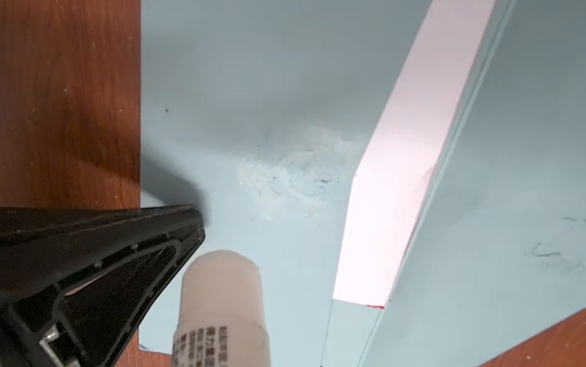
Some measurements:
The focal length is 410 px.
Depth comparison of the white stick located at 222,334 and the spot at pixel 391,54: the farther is the spot at pixel 391,54.
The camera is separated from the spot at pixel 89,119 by 15 cm.
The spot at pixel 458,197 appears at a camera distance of 16 cm.
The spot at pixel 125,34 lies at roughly 14 cm from the camera.
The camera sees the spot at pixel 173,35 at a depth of 14 cm.
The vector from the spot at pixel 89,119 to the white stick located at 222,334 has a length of 10 cm.
